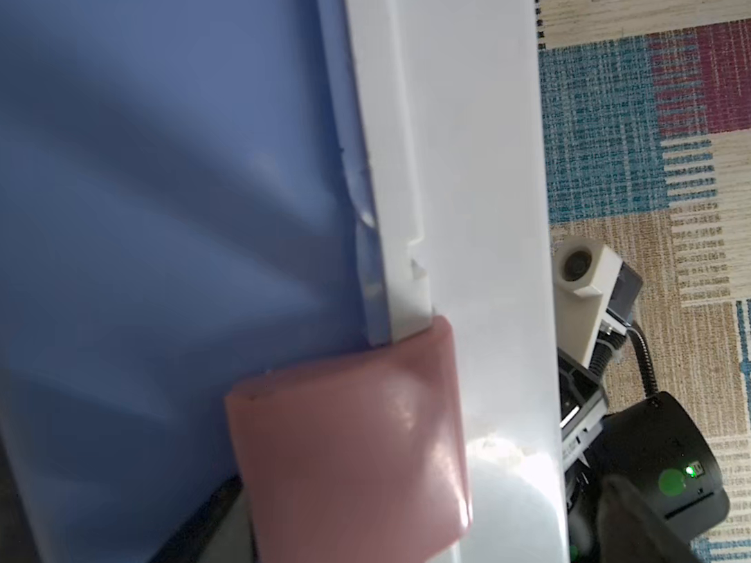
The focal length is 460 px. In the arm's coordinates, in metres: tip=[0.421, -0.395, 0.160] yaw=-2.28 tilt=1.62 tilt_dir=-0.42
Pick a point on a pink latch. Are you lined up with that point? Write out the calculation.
Pink latch: pixel (350, 485)
Where the gripper would land, going straight down: (404, 510)
Offset right in the picture ≈ -0.009 m
Offset up in the picture ≈ -0.003 m
Picture right, in the arm's axes = (cos(yaw), sin(yaw)) = (cos(-2.28), sin(-2.28)) = (-0.651, -0.759)
Picture up, in the arm's axes = (-sin(yaw), cos(yaw)) = (0.759, -0.651)
Move = offset right × picture right + offset up × picture up = -0.009 × (-0.651, -0.759) + (-0.003) × (0.759, -0.651) = (0.004, 0.009) m
Goal = tip + move = (0.421, -0.395) + (0.004, 0.009) = (0.425, -0.386) m
Distance to move = √(0.004² + 0.009²) = 0.010 m
Lined up (within 0.02 m)? 0.010 < 0.02, so yes
